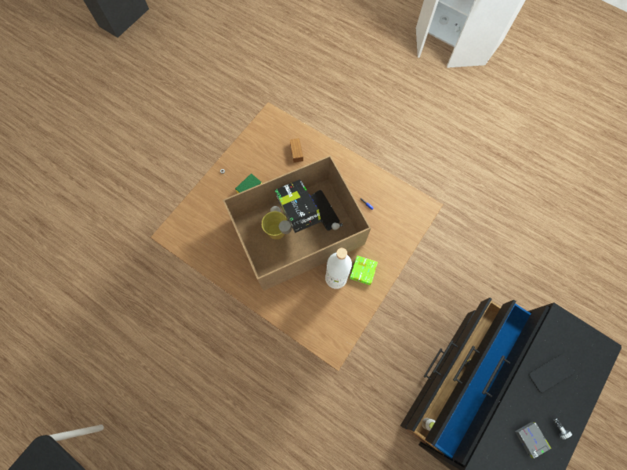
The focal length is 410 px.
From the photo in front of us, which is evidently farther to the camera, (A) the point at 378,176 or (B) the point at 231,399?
(B) the point at 231,399

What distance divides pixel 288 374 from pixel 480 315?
0.97 metres

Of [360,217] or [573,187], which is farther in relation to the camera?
[573,187]

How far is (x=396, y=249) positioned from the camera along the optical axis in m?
1.48

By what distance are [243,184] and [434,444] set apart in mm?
1210

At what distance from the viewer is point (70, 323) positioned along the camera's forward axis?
2.16 m

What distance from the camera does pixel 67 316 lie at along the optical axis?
2.17 m

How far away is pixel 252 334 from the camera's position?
7.030ft

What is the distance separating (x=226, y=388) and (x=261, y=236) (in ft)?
3.21

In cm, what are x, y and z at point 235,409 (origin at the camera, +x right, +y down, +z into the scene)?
(-38.6, 86.2, 202.0)

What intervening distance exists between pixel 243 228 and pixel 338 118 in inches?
54.00

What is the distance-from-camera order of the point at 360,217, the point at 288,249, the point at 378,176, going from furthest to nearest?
the point at 378,176 > the point at 288,249 > the point at 360,217

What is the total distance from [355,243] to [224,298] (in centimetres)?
106.1

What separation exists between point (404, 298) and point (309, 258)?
105.5 cm

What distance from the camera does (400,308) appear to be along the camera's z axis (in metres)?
2.19

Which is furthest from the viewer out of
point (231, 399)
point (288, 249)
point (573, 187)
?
point (573, 187)

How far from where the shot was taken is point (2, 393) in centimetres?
204.2

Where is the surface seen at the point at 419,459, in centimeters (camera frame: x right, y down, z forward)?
(50.6, 107.0, 194.7)

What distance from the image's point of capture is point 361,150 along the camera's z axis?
2.52 meters

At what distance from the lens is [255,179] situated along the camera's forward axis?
1.54 metres

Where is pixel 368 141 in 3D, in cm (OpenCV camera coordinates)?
(34.4, -58.2, 254.1)

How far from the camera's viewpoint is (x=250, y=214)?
152.3cm
